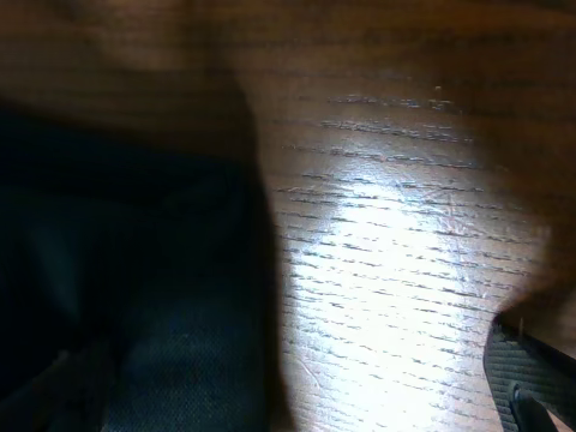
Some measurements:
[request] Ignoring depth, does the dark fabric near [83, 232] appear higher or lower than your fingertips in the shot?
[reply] higher
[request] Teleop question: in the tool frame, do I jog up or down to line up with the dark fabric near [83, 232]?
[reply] up
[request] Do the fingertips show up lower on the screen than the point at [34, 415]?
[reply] no
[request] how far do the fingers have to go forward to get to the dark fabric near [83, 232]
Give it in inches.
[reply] approx. 0.5 inches
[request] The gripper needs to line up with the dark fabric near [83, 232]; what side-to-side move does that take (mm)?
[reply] 53 millimeters left
